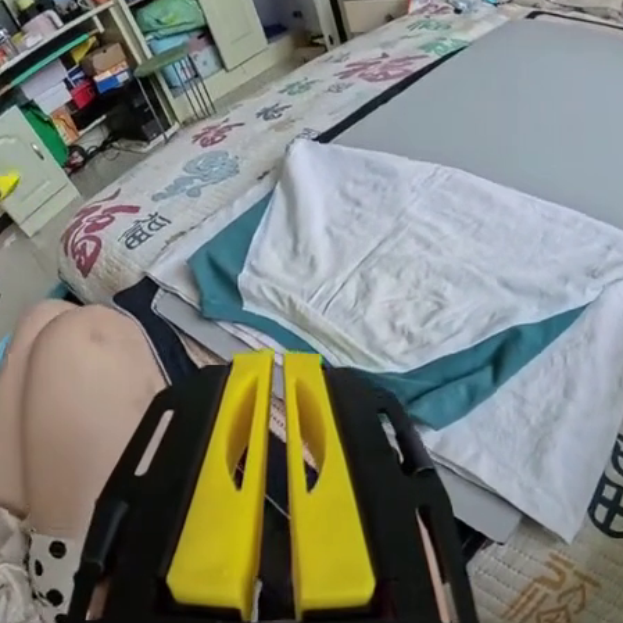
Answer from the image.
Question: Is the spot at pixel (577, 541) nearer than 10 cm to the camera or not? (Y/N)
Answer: N

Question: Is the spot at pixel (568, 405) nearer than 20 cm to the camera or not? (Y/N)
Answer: N

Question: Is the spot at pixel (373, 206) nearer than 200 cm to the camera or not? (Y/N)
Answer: Y

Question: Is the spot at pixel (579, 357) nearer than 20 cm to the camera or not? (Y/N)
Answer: N

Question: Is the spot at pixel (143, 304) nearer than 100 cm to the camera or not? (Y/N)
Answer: Y

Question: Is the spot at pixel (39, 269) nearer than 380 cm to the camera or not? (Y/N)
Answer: Y

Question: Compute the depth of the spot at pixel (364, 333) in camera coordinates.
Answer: 54.4 cm

